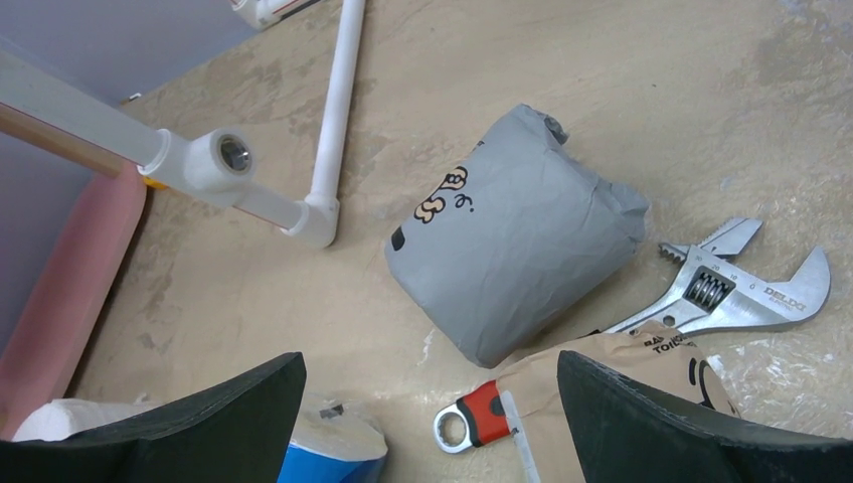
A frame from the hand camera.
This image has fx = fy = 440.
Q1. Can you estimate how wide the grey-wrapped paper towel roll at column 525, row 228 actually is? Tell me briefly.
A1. Around 11.8cm, I'd say.

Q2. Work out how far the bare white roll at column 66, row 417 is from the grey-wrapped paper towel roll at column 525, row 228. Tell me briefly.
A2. Looks like 40.8cm.

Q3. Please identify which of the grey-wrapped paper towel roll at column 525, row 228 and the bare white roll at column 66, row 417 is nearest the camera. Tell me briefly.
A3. The grey-wrapped paper towel roll, I think.

